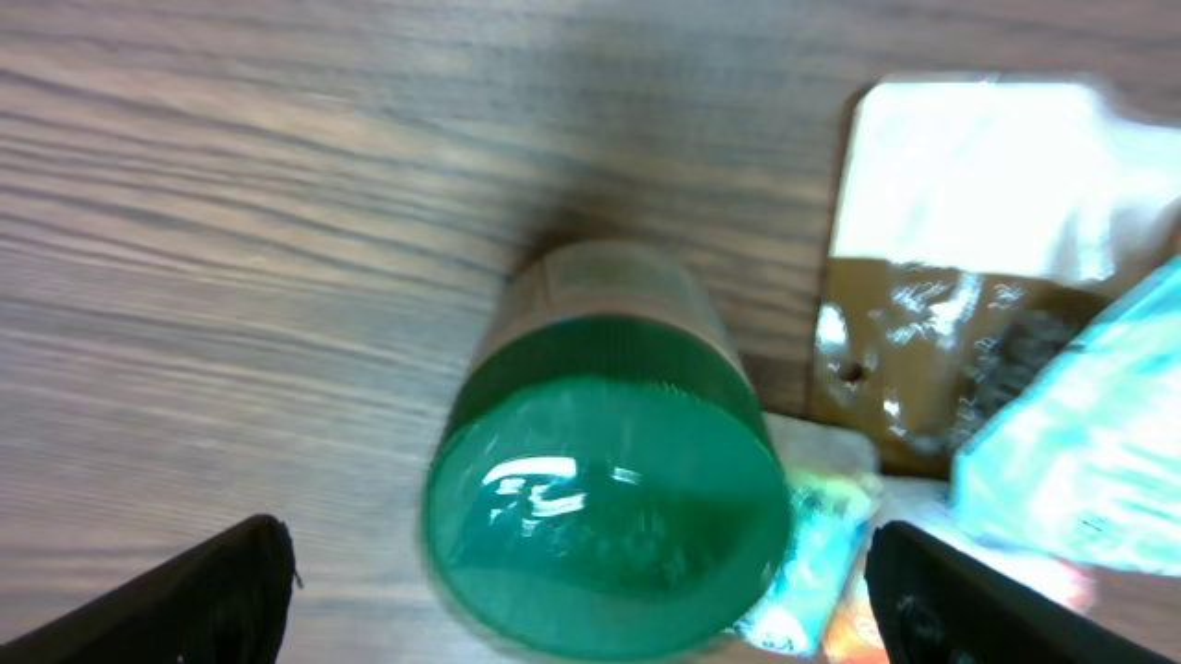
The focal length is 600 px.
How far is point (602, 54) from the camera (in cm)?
15.0
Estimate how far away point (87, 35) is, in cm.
15.2
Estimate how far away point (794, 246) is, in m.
0.167
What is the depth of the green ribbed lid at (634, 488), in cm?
10.2
